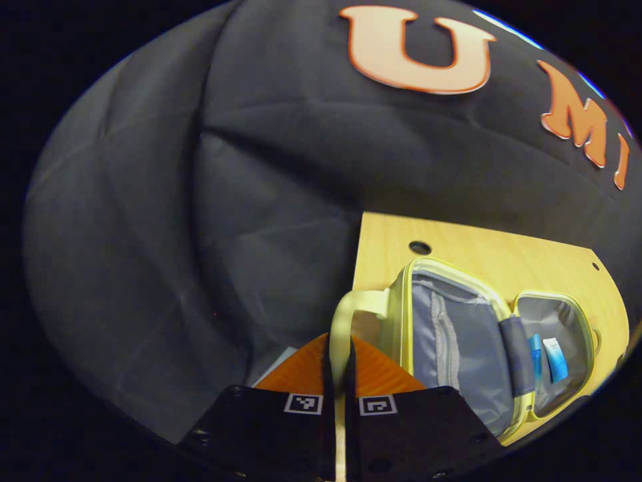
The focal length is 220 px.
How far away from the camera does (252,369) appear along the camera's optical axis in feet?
2.326

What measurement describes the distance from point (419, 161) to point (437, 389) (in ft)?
1.639

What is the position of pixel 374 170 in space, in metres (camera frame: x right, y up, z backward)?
(0.125, 0.193, -0.477)

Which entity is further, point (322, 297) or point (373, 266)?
point (322, 297)

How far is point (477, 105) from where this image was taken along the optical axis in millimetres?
274

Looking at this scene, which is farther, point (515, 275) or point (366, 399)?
point (515, 275)

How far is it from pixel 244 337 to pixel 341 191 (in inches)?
26.76

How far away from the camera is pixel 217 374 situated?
520 millimetres

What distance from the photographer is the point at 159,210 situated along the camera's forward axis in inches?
13.91

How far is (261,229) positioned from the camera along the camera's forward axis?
557 mm

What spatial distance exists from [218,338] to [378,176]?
2.316 ft

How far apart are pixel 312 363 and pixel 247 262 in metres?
0.529

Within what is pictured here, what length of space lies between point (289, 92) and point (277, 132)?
113mm

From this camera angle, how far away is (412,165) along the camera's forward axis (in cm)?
44.2

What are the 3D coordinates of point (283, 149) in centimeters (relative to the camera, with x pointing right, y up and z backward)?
(-9.2, 24.6, -46.4)

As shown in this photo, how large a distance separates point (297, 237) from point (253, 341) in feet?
1.736

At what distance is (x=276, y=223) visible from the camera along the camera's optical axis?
0.565 meters

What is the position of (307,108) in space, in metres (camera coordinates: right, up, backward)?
(-0.036, 0.329, -0.384)

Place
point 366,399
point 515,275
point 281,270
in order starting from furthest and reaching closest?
1. point 281,270
2. point 515,275
3. point 366,399

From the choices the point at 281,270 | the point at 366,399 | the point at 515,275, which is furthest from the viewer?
the point at 281,270

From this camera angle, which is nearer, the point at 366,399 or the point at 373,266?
the point at 366,399

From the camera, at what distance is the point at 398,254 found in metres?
0.452

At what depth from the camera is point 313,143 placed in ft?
1.474
